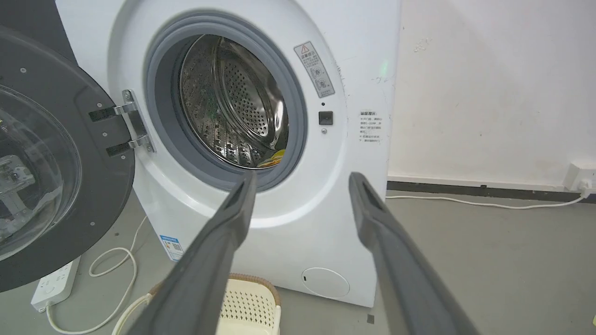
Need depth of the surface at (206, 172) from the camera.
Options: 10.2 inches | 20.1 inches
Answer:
20.1 inches
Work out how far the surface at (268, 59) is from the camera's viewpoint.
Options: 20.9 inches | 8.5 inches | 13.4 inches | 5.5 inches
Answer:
13.4 inches
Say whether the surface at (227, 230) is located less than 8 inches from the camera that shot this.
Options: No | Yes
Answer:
Yes
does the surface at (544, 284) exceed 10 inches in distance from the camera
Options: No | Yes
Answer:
Yes
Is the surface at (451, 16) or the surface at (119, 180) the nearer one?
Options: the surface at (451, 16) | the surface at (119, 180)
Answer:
the surface at (119, 180)
